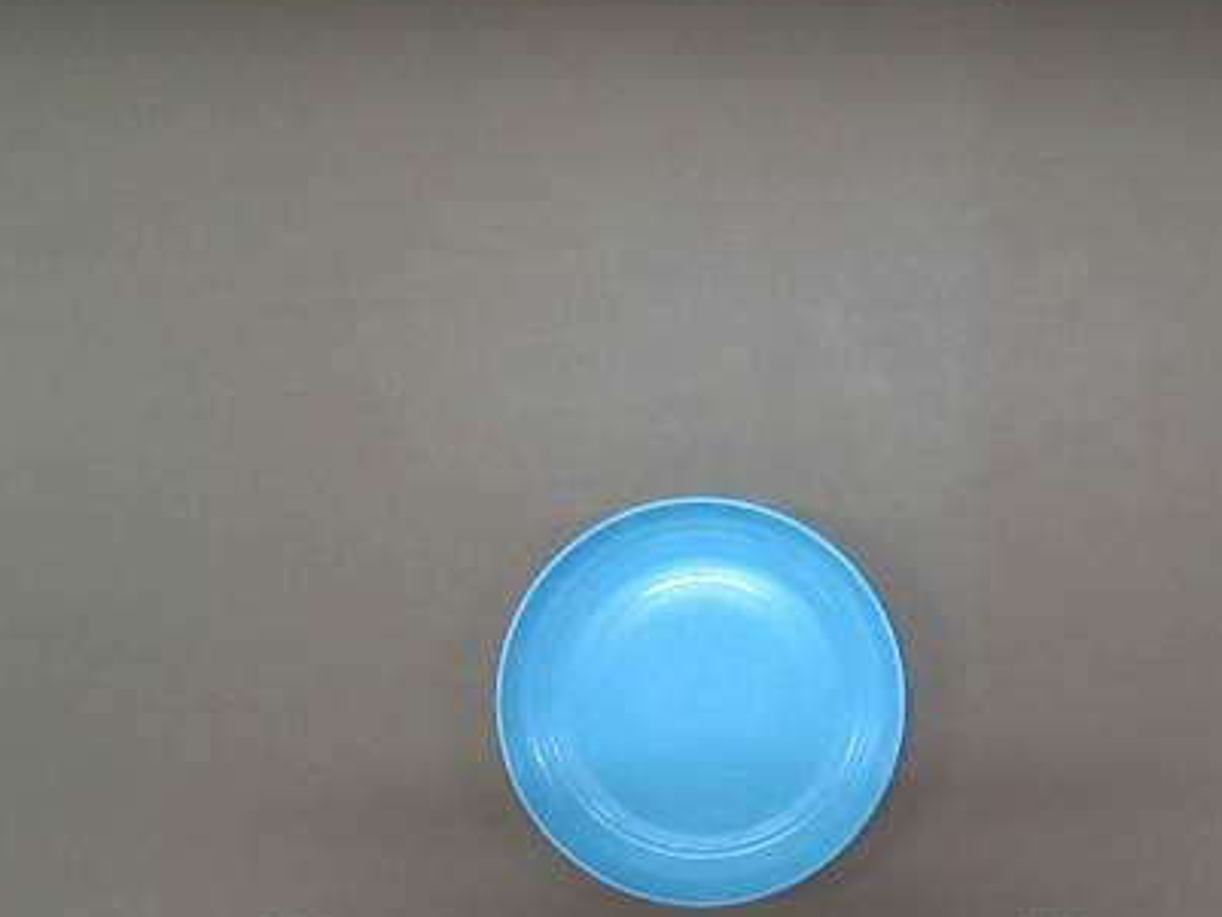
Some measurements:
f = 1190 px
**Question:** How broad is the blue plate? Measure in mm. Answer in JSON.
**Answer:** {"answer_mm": 197}

